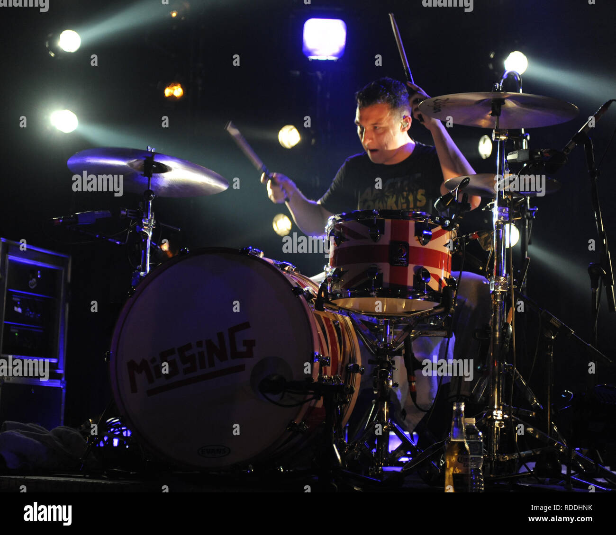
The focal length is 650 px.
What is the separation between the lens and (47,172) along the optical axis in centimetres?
498

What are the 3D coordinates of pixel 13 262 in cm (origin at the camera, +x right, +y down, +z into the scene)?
(-207, -4, 455)

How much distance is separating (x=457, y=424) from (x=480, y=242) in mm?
1189

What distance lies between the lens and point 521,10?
202 inches

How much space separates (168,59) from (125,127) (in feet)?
2.31

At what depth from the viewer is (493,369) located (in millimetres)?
3016

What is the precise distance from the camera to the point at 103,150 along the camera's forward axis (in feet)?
11.1

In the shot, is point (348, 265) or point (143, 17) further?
point (143, 17)

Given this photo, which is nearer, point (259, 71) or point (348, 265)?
point (348, 265)

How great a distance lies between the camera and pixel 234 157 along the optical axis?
573 centimetres

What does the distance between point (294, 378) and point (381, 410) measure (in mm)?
483

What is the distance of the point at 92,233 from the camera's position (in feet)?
11.8

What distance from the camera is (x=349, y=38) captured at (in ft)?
18.1

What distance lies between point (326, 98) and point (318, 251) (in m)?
1.37

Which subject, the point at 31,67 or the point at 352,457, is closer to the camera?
the point at 352,457

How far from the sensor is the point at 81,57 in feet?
16.8

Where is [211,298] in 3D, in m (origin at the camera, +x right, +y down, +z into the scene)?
(-0.41, 0.13, 2.78)

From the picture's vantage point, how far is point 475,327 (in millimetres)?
3889

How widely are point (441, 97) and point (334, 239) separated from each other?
0.85 m

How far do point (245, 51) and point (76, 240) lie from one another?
7.19 feet

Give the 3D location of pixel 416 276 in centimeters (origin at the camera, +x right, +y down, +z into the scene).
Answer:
(46, 4, 278)
